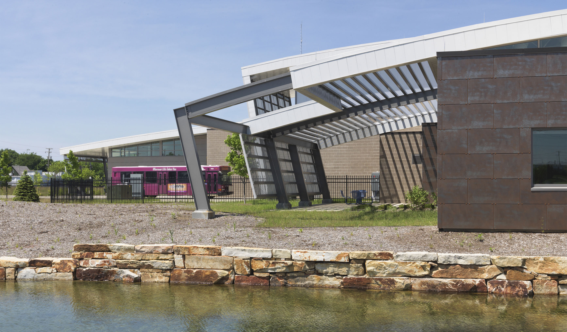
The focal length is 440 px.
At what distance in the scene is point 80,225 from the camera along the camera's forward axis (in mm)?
13375

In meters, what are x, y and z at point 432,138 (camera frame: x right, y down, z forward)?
(9.06, -1.66, 26.64)

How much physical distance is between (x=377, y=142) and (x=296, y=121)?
17562mm

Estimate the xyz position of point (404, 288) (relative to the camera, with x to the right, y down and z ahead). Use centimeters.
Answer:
(213, 215, 769)

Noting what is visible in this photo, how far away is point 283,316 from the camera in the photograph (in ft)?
20.3

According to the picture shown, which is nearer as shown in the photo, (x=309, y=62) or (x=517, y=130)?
(x=517, y=130)

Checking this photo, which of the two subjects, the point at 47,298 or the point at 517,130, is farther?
the point at 517,130

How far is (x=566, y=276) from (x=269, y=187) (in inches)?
608

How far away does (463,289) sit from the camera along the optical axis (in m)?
7.54

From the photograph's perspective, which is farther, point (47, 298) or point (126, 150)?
point (126, 150)

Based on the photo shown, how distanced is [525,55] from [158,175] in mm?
31665

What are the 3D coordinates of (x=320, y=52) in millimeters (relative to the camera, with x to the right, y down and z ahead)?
(2424, -7338, 28406)

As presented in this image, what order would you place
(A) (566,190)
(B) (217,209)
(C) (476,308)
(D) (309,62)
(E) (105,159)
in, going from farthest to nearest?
1. (E) (105,159)
2. (B) (217,209)
3. (D) (309,62)
4. (A) (566,190)
5. (C) (476,308)

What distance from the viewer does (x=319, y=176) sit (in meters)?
27.5

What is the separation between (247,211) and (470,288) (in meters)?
11.5

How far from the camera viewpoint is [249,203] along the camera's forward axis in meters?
26.7

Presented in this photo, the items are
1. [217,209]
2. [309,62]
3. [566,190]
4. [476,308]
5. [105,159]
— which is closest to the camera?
[476,308]

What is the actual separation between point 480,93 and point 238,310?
798 cm

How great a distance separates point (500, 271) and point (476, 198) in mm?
3458

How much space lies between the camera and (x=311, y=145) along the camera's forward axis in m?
26.5

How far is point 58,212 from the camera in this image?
1538cm

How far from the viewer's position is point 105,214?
1541cm

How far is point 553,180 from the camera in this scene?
34.4 ft
